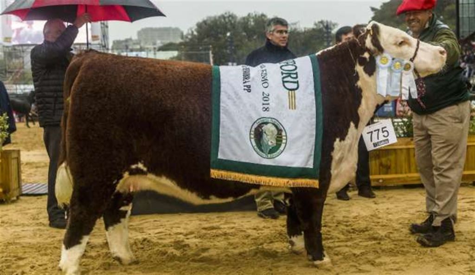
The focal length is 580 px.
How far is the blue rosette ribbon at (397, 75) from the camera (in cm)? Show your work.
Edges: (398, 59), (394, 96)
Actual size ≈ 30.4 cm
Size in the image = √((398 - 394)² + (96 - 59)²) = 37 px
Depth = focal length · actual size / size in the image = 580 · 30.4 / 37 = 476.5 cm
